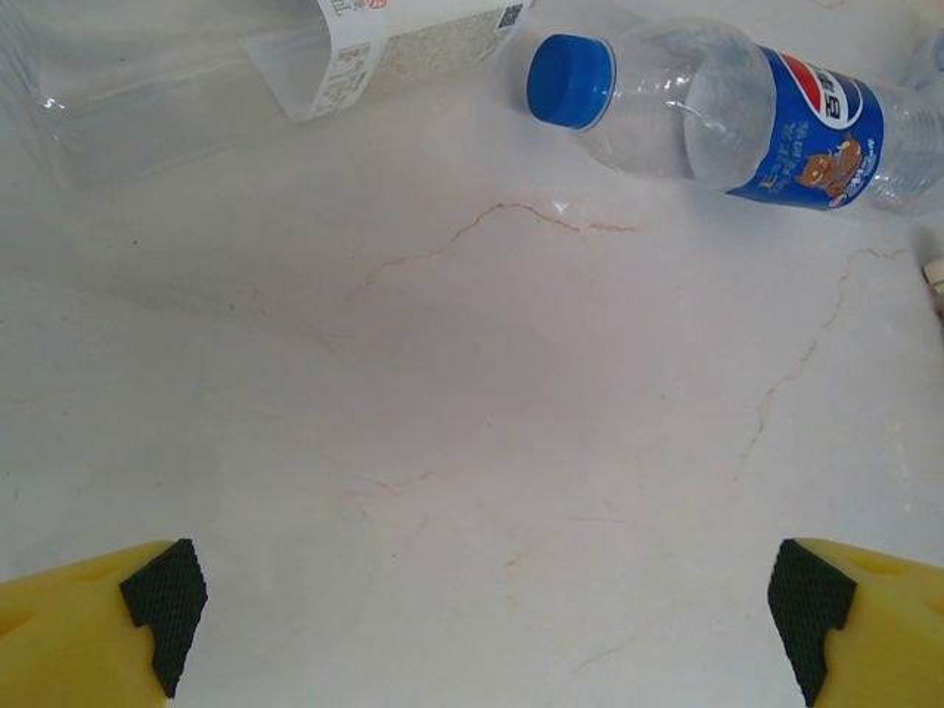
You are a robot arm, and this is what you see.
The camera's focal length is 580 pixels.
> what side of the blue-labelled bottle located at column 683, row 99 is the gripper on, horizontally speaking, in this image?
left
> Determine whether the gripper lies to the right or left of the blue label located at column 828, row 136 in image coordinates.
left
